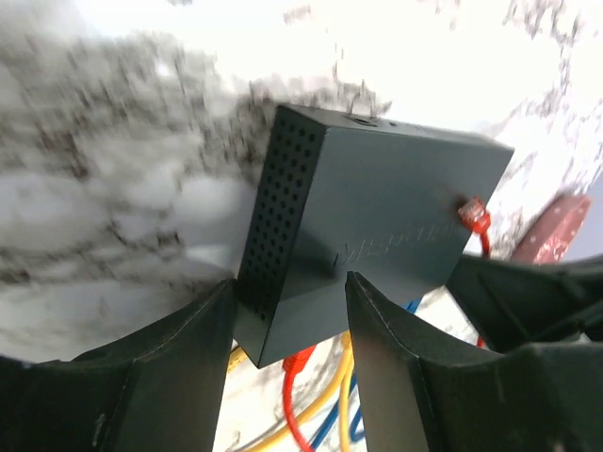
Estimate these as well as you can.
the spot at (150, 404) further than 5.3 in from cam no
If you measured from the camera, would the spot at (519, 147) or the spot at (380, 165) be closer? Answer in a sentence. Comparing the spot at (519, 147) with the spot at (380, 165), the nearer to the camera is the spot at (380, 165).
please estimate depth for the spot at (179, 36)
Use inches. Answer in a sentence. The distance from the camera to the spot at (179, 36) is 3.6 in.
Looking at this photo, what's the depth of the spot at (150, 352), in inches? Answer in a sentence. Seen from the camera, the spot at (150, 352) lies at a depth of 2.7 in.
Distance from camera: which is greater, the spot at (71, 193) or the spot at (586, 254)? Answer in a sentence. Of the spot at (71, 193) and the spot at (586, 254), the one with the larger depth is the spot at (586, 254).
